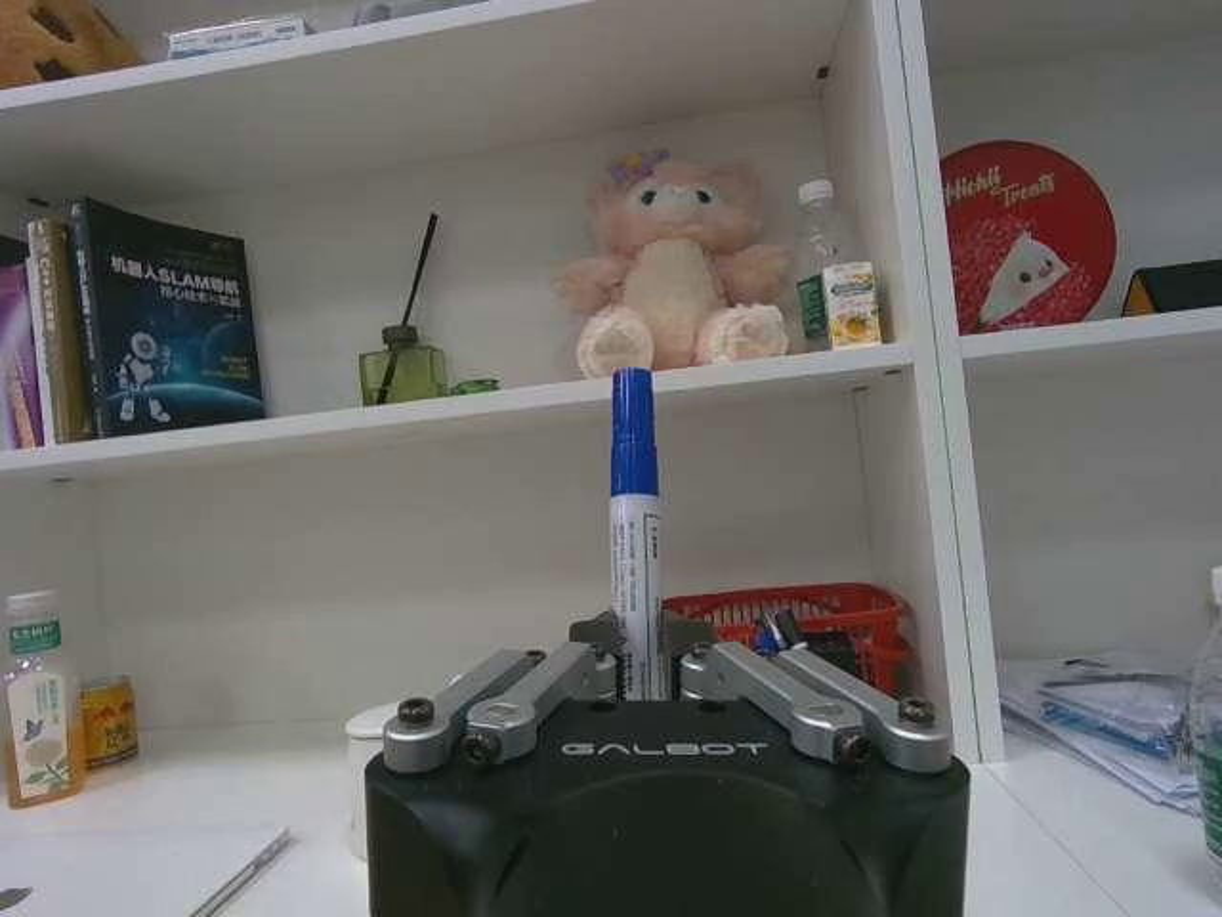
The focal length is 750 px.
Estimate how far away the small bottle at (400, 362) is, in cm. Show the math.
Actual span ~ 9.5 cm
Edge pixels: (360, 368), (444, 357)
Span in the image = sqrt((444 - 360)**2 + (368 - 357)**2) = 85 px
Distance = focal length * actual span / span in the image = 750 * 9.5 / 85 = 83.8 cm
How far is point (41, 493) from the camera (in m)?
0.862
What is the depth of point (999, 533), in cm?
80.2
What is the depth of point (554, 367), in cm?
86.0
